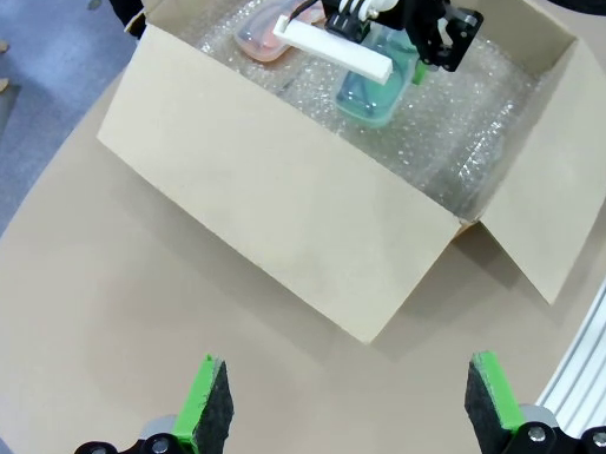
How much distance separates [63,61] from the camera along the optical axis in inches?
60.46

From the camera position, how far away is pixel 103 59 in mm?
1519

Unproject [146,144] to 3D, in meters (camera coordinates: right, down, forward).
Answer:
(-0.150, -0.080, 0.387)

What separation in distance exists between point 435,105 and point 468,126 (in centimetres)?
4.2

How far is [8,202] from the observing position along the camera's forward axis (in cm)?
141.0

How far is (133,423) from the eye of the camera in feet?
1.25

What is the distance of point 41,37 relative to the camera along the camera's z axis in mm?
1587

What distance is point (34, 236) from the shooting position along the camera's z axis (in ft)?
1.43

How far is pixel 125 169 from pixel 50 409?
28.4cm

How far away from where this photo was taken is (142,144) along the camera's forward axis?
0.39m

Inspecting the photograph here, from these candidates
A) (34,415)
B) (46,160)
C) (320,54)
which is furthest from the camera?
(46,160)

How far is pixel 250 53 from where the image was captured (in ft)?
1.43

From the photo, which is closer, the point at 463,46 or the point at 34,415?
the point at 463,46

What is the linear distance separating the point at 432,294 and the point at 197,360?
0.24m

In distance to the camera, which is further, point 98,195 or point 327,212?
point 98,195

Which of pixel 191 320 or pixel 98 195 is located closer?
pixel 191 320

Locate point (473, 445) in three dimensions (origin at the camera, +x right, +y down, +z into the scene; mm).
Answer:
(167, 215, 360)

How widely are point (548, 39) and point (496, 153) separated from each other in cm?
15.1

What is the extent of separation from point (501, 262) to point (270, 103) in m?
0.27

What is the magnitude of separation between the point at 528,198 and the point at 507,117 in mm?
148

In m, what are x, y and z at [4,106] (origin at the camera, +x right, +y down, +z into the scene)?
(-1.322, -0.542, 1.510)

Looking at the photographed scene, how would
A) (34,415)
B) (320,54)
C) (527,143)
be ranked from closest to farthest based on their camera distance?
(320,54) < (527,143) < (34,415)

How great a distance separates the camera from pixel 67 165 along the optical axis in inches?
17.76
